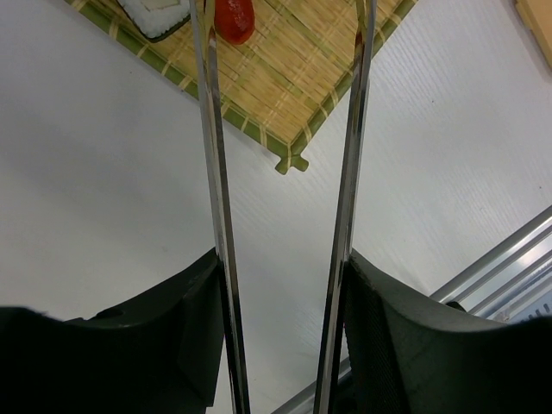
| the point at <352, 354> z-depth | 0.11 m |
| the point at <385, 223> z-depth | 0.30 m |
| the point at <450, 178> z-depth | 0.30 m |
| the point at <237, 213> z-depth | 0.27 m |
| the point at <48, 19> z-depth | 0.20 m |
